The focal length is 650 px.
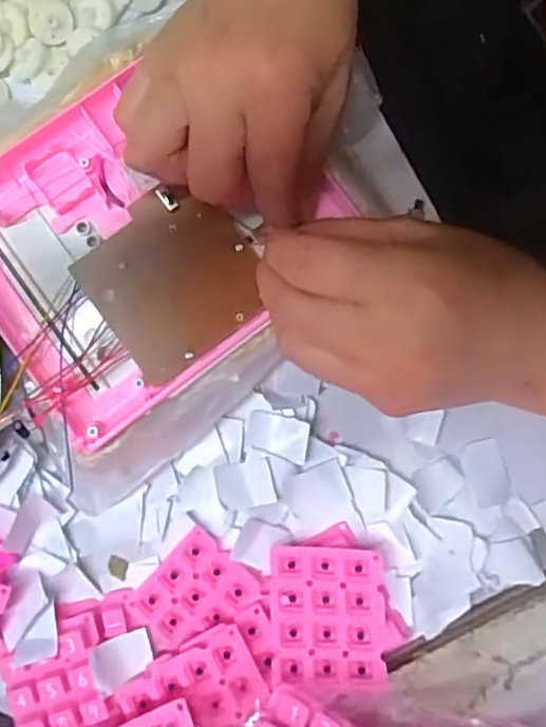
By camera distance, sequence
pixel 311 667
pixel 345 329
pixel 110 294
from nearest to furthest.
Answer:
pixel 345 329, pixel 110 294, pixel 311 667

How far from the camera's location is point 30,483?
31.2 centimetres

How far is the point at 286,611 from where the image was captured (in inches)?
12.57

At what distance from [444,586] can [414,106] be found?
0.928 ft

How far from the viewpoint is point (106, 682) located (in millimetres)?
308

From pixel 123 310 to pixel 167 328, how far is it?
0.022 meters

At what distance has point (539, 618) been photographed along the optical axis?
13.41 inches

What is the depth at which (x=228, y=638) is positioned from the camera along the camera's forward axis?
0.316 metres

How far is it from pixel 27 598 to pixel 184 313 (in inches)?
6.01

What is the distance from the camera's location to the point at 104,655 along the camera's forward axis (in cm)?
31.1

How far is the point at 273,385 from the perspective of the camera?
324mm

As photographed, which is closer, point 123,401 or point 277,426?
point 123,401

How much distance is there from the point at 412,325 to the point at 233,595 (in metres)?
0.171

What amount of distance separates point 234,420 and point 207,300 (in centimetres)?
6.7

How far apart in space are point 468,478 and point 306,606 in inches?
3.90

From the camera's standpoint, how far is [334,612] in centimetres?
32.3

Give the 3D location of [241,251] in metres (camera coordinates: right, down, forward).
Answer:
(-0.015, -0.052, 0.293)

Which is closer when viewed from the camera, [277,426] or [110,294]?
[110,294]

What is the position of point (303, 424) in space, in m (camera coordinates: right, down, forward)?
(0.013, 0.027, 0.327)

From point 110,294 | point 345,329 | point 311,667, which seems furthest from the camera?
point 311,667

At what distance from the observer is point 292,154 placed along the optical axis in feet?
0.806

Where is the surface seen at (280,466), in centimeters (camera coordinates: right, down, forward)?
(0.2, 4.8, 32.9)

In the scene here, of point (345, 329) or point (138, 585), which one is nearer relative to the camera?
point (345, 329)
